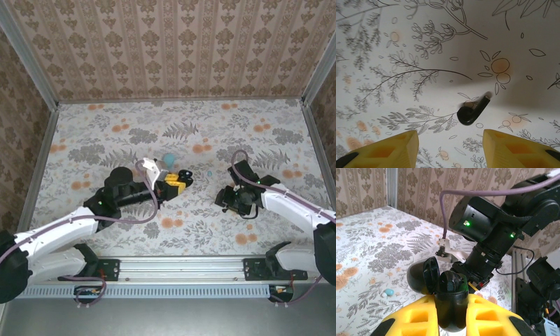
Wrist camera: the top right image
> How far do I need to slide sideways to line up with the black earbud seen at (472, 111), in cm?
2 centimeters right
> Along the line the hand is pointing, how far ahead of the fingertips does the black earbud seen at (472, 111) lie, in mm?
about 26 millimeters
